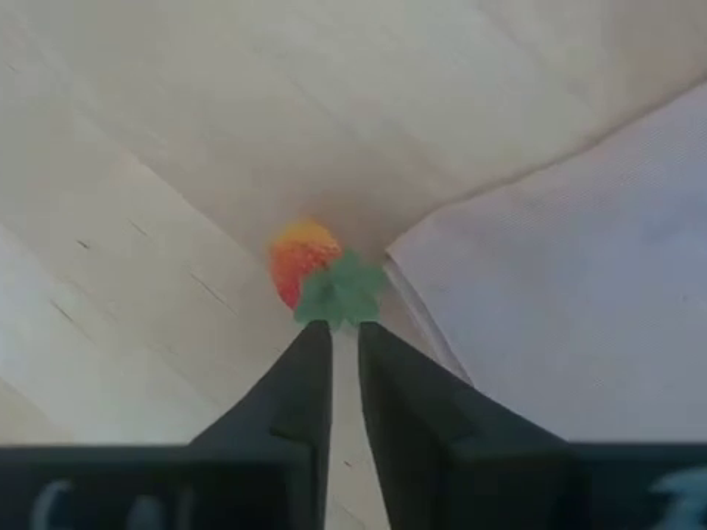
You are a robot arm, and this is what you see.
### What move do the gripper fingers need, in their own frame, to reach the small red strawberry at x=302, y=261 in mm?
Roughly 12 millimetres left, 11 millimetres up and 27 millimetres forward.

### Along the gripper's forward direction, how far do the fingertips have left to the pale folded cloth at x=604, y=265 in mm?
Roughly 20 millimetres ahead of the tips.

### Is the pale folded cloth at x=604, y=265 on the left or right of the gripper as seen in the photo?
Hmm, right.

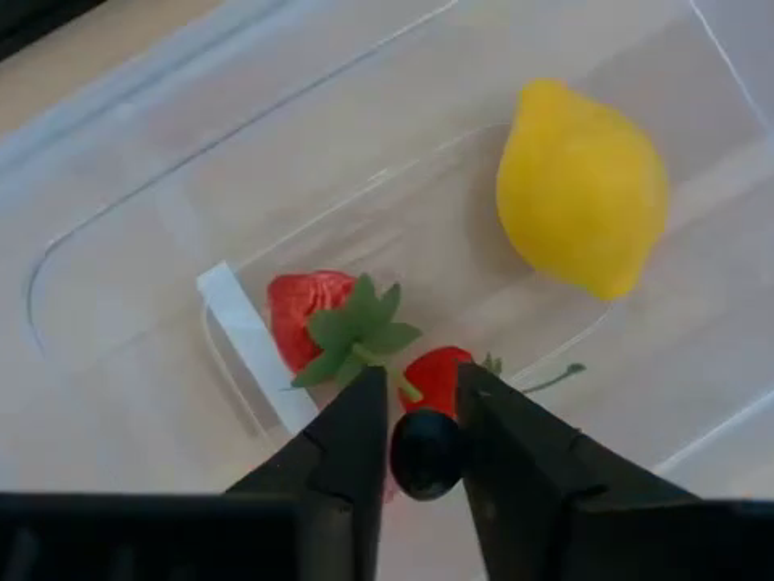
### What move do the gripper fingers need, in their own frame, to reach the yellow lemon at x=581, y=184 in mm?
Roughly 50 millimetres right, 36 millimetres up and 46 millimetres forward.

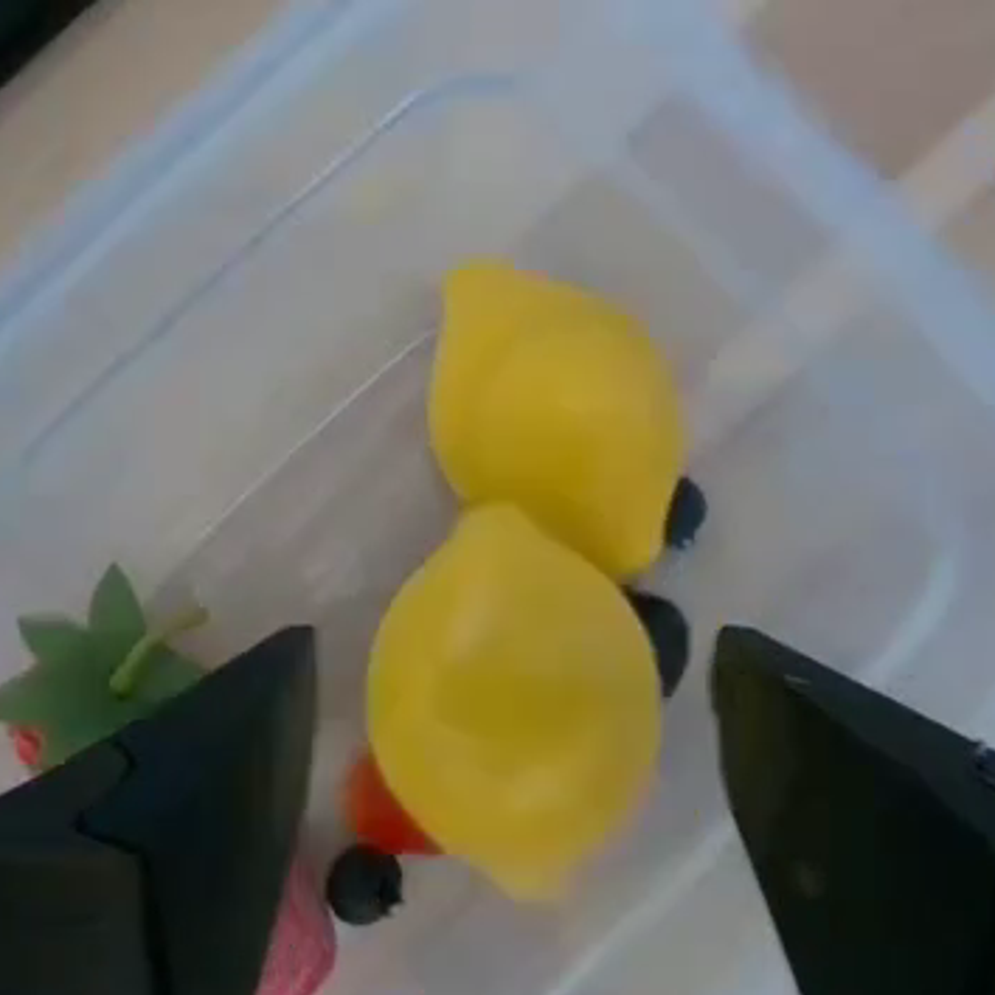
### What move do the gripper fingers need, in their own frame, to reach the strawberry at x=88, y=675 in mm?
Roughly 81 millimetres left, 40 millimetres down and 67 millimetres forward.

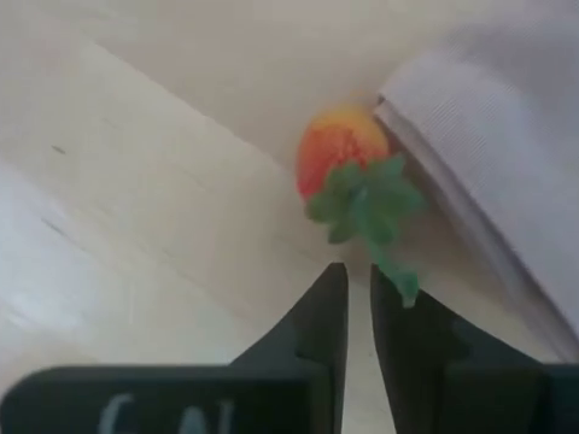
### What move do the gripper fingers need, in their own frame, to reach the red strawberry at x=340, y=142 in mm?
Roughly 8 millimetres left, 41 millimetres up and 8 millimetres back.

